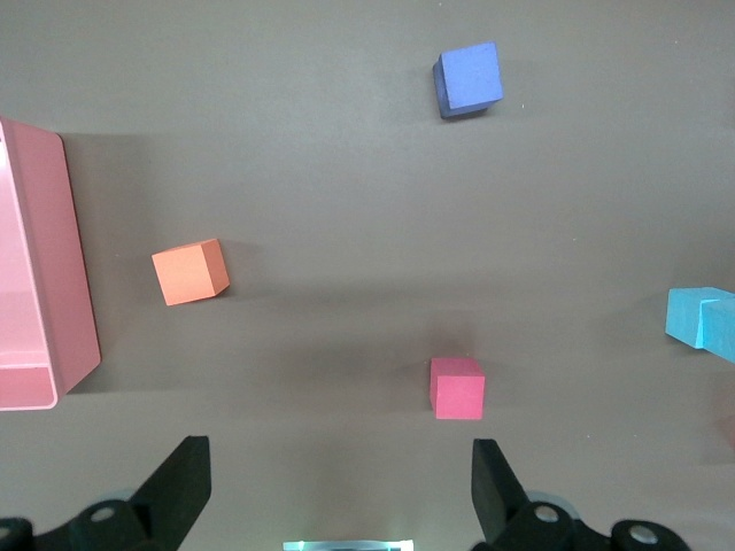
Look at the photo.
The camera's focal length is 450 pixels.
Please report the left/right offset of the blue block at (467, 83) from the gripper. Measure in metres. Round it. Right 0.11 metres.
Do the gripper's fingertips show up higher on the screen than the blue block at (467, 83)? No.
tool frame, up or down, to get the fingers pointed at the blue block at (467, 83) Up.
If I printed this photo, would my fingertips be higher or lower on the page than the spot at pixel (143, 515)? Higher.
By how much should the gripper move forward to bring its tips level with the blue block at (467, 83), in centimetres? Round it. 33 centimetres.
